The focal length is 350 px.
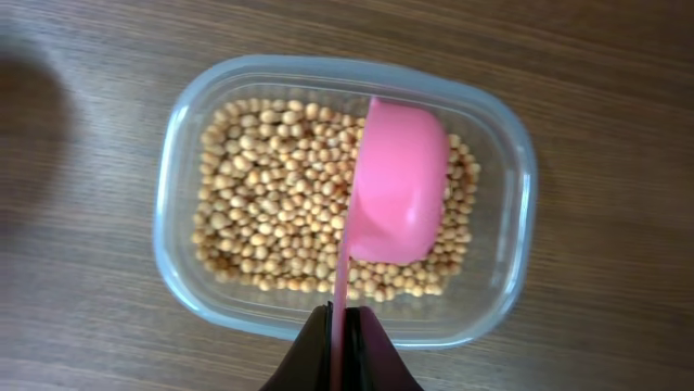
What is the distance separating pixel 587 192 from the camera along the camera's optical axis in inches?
9.10

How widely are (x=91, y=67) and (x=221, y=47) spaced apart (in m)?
0.078

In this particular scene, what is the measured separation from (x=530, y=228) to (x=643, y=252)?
147mm

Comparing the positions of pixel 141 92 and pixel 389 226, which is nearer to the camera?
pixel 389 226

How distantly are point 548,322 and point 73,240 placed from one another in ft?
1.003

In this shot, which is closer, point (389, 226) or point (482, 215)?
point (389, 226)

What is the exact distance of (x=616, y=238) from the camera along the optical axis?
233mm

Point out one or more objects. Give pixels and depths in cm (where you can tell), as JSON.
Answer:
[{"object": "clear tub", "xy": [178, 163]}, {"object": "beans", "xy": [271, 196]}, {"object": "pink scoop", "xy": [398, 196], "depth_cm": 13.5}]

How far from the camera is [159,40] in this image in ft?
0.693

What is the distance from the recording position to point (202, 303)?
145 mm

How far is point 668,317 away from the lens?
23.7 centimetres

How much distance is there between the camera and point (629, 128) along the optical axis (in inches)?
9.13

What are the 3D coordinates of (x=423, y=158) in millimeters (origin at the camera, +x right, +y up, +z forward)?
(31, 14, 137)

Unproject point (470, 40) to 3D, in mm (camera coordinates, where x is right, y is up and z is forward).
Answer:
(81, 98, 223)

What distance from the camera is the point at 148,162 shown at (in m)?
0.212

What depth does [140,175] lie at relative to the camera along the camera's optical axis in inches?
8.36

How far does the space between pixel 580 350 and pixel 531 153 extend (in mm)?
166
